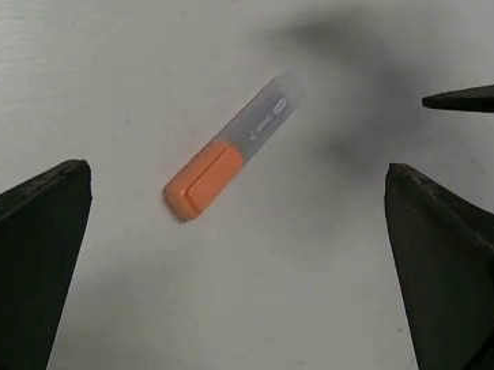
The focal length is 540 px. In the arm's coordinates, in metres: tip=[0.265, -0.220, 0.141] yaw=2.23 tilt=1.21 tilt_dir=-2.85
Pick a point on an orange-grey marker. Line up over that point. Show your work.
Orange-grey marker: pixel (217, 163)
Where the gripper would land: (48, 186)
Offset right in the picture ≈ 0.086 m
Offset up in the picture ≈ 0.014 m
Picture right, in the arm's axes = (cos(yaw), sin(yaw)) = (cos(2.23), sin(2.23)) = (-0.612, 0.790)
Picture up, in the arm's axes = (-sin(yaw), cos(yaw)) = (-0.790, -0.612)
Move = offset right × picture right + offset up × picture up = 0.086 × (-0.612, 0.790) + 0.014 × (-0.790, -0.612) = (-0.064, 0.059) m
Goal = tip + move = (0.265, -0.220) + (-0.064, 0.059) = (0.201, -0.161) m
Distance to move = √((-0.064)² + 0.059²) = 0.087 m
Lined up before the move (within 0.02 m)? 0.087 ≥ 0.02, so no
